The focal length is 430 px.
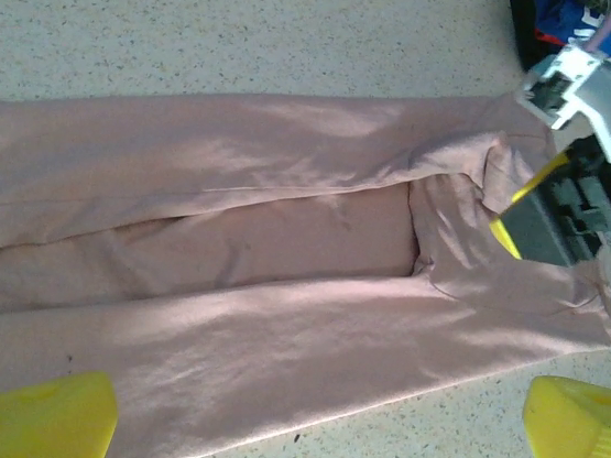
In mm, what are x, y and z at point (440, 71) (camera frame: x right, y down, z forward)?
(148, -172, 467)

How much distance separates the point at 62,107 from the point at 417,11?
383mm

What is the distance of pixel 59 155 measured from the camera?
0.934ft

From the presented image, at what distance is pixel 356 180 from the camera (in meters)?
0.37

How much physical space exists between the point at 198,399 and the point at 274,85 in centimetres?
25.8

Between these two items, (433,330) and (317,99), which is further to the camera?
(317,99)

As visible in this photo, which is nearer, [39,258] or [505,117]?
[39,258]

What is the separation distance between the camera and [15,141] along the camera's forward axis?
0.28 m

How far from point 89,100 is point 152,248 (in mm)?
114

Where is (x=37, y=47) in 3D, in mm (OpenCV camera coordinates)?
(-187, -126, 302)

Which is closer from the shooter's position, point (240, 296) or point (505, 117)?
point (240, 296)

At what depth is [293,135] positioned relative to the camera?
36.0cm

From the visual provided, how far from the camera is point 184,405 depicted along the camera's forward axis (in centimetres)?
26.8

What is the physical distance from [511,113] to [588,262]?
18.5cm

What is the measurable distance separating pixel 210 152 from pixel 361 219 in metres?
0.13

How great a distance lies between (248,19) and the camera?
1.256 feet

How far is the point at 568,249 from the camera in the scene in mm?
279

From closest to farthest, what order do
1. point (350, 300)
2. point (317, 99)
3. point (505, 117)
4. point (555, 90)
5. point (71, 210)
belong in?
point (555, 90), point (71, 210), point (350, 300), point (317, 99), point (505, 117)

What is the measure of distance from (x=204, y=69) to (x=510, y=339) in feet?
1.16

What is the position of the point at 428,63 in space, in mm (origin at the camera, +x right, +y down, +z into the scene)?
(133, -178, 462)

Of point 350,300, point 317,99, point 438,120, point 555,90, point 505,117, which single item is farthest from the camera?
point 505,117

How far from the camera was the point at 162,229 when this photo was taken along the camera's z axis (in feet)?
0.97

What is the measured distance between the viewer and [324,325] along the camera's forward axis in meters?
0.32
